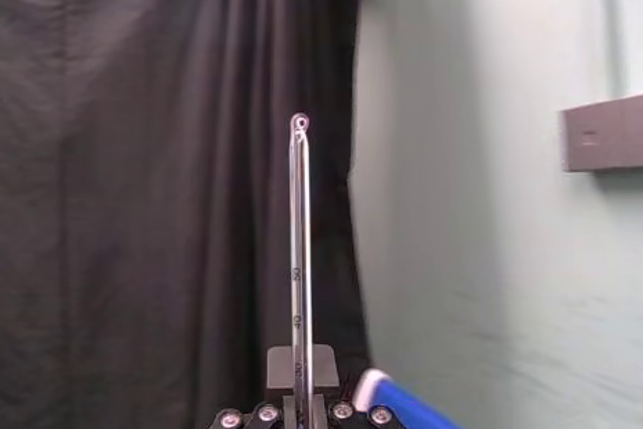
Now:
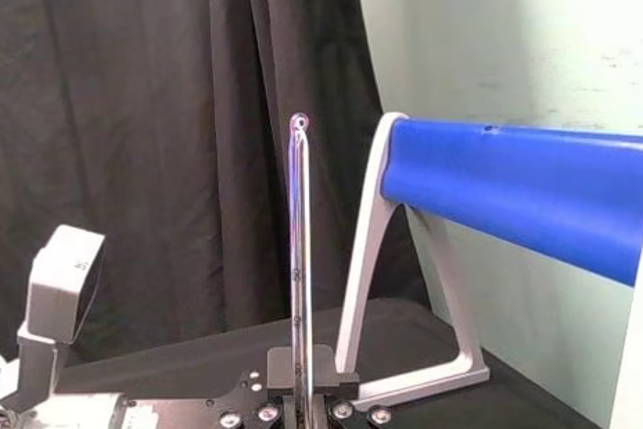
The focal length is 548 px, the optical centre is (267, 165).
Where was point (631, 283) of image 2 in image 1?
out of view
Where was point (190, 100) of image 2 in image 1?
[183, 266]
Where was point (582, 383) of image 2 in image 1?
out of view
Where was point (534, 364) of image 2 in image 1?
out of view
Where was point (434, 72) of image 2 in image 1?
[414, 267]
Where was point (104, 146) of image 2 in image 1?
[92, 297]
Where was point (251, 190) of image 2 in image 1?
[231, 367]
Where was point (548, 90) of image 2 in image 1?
[517, 316]
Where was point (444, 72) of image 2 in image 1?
[423, 269]
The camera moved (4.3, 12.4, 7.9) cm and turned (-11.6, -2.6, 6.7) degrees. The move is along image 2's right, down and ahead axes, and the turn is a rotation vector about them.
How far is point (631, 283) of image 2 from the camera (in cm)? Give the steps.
Same point in image 1: out of view, so can't triangulate
Depth by eye ≈ 24.9 cm
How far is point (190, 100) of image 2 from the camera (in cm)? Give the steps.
Same point in image 1: (183, 266)
Lens distortion: small
Without the rotation = (183, 266) rotated by (11.6, 2.6, -6.7) degrees = (215, 161)
Parallax in y = 161 − 100 = 61 px
Pixels from centre = 161 − 165 = -4 px
Depth = (focal length × move down − pixels from centre × move ahead) ÷ parallax = (548 × 12.4 − (-4) × 7.9) ÷ 61 = (6795.2 − (-31.6)) ÷ 61 = 6826.8 ÷ 61 = 111.9 cm
